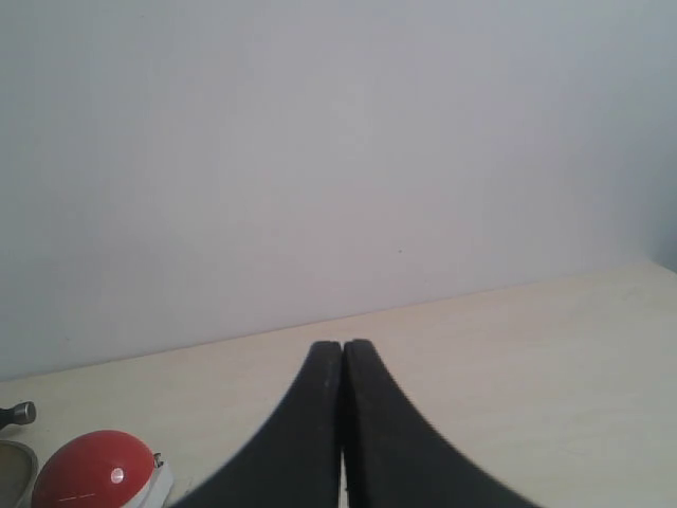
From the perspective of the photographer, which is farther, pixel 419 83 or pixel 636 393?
pixel 419 83

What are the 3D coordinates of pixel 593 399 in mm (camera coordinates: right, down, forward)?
(224, 145, 459)

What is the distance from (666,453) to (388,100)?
39.3cm

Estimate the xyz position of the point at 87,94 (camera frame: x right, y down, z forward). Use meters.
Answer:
(-0.250, -0.138, 0.527)

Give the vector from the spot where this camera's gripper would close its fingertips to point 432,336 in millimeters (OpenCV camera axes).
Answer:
(108, 86, 482)

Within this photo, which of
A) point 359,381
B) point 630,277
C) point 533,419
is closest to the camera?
point 359,381

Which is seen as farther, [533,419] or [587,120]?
[587,120]

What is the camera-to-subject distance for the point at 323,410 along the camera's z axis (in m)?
0.086

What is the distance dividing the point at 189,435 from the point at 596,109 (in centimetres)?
54.2

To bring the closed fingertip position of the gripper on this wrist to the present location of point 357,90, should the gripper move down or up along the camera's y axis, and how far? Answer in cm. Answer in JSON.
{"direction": "up", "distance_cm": 18.2}

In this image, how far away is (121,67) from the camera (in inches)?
20.41

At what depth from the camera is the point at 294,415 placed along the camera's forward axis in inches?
3.32

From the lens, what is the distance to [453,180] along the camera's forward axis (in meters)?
0.595

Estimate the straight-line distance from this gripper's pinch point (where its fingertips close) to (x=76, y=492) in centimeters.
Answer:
35.5

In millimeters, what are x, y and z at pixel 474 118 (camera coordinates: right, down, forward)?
(149, -124, 567)

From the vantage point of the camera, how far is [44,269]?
0.603m

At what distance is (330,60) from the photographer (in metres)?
0.530

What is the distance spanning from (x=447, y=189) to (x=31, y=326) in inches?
20.55

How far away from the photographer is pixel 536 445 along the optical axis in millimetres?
419

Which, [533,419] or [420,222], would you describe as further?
[420,222]

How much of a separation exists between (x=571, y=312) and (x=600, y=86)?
0.826 ft

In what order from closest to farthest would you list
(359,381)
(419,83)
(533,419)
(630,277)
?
1. (359,381)
2. (533,419)
3. (419,83)
4. (630,277)

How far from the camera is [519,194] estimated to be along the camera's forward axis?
1.998ft

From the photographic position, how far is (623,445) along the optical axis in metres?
0.404

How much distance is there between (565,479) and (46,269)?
56.3 centimetres

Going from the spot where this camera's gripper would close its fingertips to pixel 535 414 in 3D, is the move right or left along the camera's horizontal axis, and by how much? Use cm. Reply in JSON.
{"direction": "right", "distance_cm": 16.9}

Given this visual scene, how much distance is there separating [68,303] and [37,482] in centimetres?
26.8
